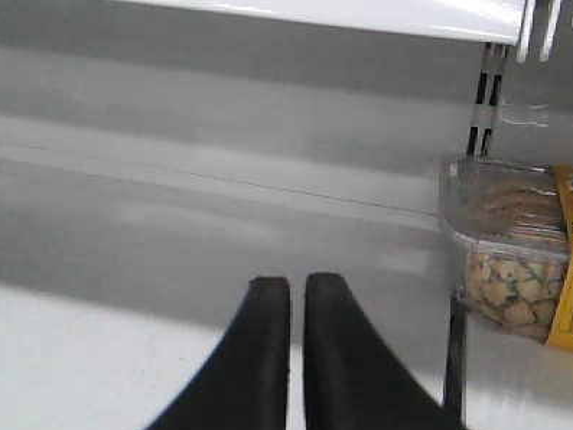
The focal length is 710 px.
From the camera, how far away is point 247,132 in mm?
681

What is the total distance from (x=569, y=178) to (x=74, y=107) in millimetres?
475

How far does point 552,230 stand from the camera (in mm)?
498

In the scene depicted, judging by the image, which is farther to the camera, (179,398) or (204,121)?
(204,121)

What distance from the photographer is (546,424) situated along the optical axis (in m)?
0.462

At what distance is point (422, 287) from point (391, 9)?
378mm

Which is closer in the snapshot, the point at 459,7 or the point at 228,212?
the point at 459,7

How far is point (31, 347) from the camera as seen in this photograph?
0.515m

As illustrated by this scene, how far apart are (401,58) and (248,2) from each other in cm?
36.8

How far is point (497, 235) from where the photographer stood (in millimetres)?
496

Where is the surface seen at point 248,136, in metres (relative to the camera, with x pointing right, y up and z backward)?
(-0.036, 0.076, -0.682)

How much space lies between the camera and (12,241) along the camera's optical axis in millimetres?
636

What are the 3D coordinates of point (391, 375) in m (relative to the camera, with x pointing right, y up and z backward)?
(0.012, -0.019, -0.086)

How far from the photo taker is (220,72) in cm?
65.9

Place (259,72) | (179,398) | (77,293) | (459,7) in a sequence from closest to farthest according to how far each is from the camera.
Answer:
(179,398) → (459,7) → (77,293) → (259,72)

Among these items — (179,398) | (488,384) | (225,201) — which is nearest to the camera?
(179,398)

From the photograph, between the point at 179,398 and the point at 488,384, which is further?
the point at 488,384

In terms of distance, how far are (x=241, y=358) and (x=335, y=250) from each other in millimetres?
551

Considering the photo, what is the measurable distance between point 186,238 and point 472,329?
10.23 inches

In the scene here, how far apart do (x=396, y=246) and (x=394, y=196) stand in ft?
0.164

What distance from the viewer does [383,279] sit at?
602 mm

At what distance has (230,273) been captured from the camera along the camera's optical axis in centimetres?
60.3

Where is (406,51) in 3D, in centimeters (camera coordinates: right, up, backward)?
(10.3, 14.0, -60.1)
